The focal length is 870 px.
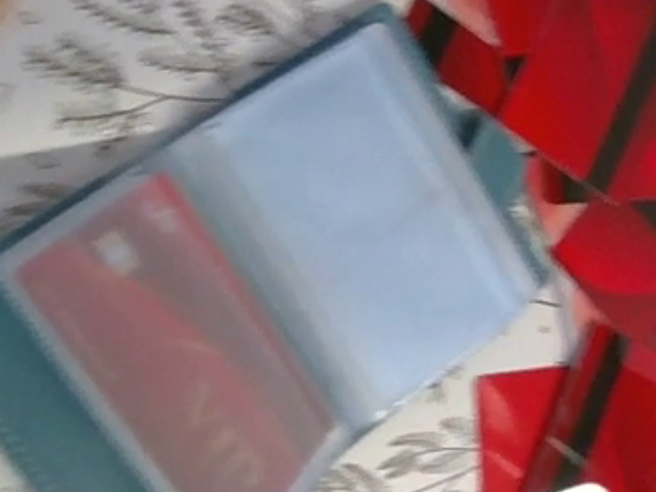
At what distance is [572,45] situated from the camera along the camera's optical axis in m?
0.28

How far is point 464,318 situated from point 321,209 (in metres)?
0.05

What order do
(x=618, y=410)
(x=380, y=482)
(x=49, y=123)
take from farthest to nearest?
(x=618, y=410) > (x=380, y=482) > (x=49, y=123)

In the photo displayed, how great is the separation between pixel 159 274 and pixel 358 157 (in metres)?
0.06

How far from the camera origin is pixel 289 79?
9.36 inches

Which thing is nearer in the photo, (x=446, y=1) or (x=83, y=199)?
(x=83, y=199)

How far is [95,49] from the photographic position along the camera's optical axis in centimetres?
23.5

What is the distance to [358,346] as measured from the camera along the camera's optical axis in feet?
0.80

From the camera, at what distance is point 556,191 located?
28.1cm

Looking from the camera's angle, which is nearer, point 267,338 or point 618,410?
point 267,338

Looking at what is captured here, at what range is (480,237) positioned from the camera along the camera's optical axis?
0.832 feet

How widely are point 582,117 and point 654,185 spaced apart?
0.04 metres

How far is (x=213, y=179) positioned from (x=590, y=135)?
13.0cm

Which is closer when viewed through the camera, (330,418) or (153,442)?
(153,442)

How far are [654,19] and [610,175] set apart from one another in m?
0.06

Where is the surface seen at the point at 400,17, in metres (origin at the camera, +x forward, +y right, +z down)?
(0.257, 0.022, -0.068)

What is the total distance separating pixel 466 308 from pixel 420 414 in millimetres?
38

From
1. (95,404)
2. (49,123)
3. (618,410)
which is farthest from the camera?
(618,410)

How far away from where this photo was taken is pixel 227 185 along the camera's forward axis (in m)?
0.23

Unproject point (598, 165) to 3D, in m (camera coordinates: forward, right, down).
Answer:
(0.286, 0.091, -0.027)

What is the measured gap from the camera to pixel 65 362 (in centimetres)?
19.7

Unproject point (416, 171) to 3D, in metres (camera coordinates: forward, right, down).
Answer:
(0.248, 0.026, -0.021)

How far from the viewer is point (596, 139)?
0.29 metres
